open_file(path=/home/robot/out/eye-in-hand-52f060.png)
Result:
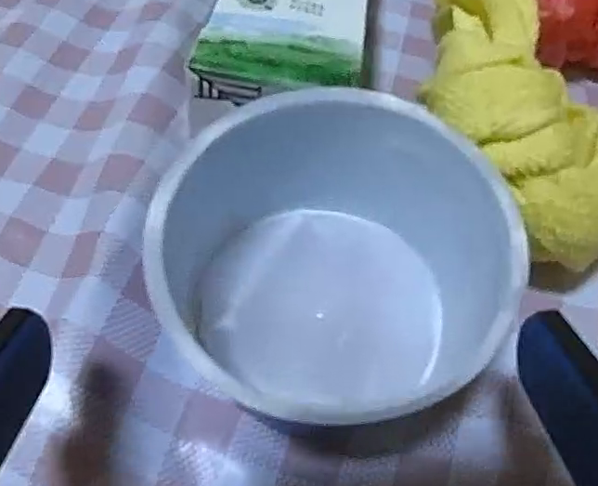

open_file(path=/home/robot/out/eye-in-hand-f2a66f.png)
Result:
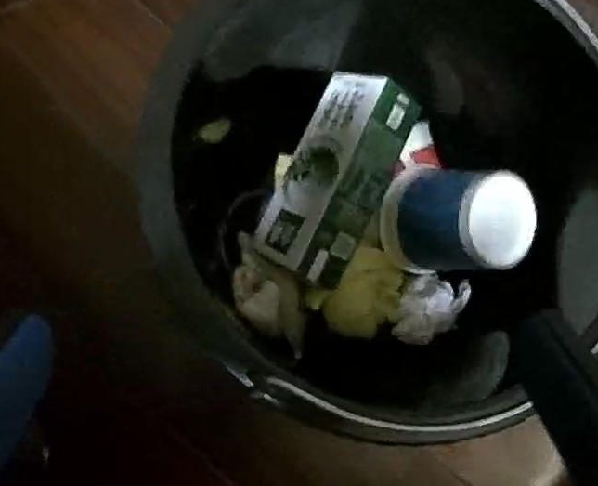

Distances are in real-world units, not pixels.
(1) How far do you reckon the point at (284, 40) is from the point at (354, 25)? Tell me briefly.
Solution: Looks like 4.5 cm.
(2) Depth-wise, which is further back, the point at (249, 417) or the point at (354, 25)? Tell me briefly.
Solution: The point at (249, 417).
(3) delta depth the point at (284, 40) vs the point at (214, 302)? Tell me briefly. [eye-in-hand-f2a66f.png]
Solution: Estimated 9.3 cm.
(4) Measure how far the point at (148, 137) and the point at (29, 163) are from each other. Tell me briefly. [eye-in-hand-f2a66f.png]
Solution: The distance is about 29.3 cm.
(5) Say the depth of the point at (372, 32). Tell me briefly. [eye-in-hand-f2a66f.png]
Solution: 32.4 cm.
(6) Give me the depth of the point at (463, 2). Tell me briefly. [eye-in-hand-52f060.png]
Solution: Roughly 18.5 cm.
